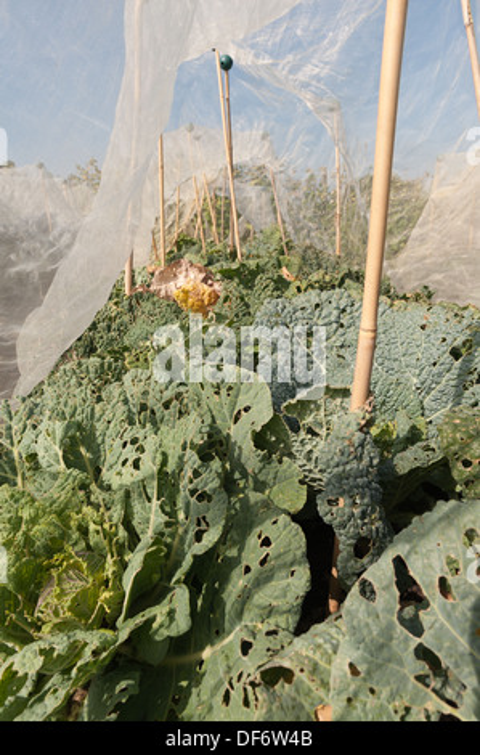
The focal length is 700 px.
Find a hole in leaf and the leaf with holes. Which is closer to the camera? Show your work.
Hole in leaf: pixel (439, 677), depth: about 62.6 cm
Leaf with holes: pixel (241, 612), depth: about 76.7 cm
Depths: 62.6 < 76.7
Closer: hole in leaf
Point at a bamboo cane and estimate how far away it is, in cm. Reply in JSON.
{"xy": [228, 158], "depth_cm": 256.0}
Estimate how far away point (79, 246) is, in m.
1.36
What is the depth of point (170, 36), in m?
1.29
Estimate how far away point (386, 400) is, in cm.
108.5
